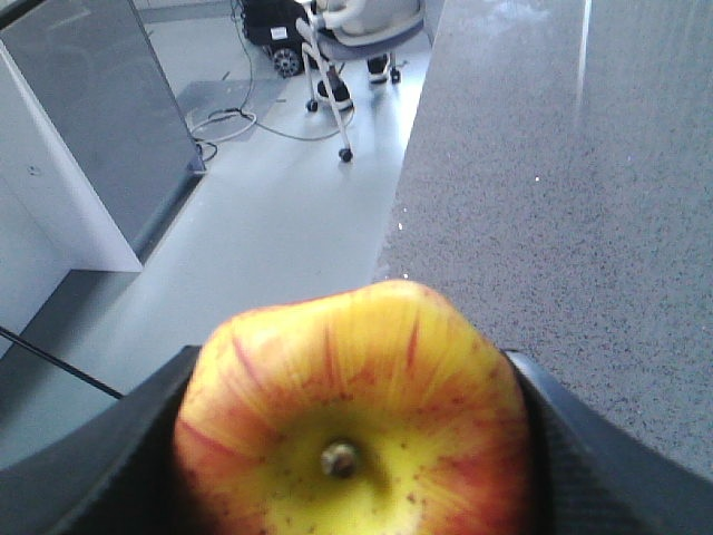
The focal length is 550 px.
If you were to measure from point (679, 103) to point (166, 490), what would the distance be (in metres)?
0.88

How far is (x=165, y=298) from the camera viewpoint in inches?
76.73

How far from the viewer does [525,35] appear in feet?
3.38

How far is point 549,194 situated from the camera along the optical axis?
2.272 ft

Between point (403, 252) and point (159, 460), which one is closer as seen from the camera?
point (159, 460)

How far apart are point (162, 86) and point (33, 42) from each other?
0.62 metres

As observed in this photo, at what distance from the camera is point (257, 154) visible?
8.404 feet

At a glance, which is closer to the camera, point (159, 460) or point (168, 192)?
point (159, 460)

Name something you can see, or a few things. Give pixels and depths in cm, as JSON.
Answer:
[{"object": "apple", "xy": [350, 429], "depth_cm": 9.3}, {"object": "speckled grey countertop", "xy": [557, 167], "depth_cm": 72.8}]

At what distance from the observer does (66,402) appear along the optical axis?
1.69 metres

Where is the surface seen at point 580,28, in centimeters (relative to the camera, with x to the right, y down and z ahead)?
(40.9, -40.3, 100.5)

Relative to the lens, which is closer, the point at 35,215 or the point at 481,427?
the point at 481,427

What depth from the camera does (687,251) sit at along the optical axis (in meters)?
0.58

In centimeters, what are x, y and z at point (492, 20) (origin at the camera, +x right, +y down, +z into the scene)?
(27.3, -45.7, 109.9)

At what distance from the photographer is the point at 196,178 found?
2491 millimetres

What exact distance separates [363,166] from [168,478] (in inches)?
89.41

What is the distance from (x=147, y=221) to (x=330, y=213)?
28.05 inches

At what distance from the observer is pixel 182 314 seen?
1.87 meters
